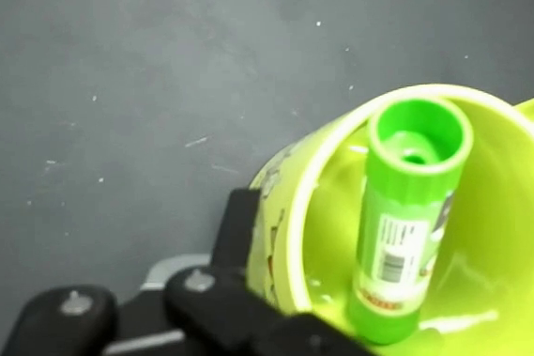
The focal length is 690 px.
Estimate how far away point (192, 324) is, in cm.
10.6
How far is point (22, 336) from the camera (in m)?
0.100
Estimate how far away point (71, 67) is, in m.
0.253
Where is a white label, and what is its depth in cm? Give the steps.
Location: (396, 237)
Opposite edges: (376, 247), (422, 254)
Size in the image = √((422 − 376)² + (254 − 247)²) = 47 px
Physical size ≈ 1.3 cm
Distance from the camera = focal length × physical size / size in the image = 690 × 1.3 / 47 = 19.1 cm
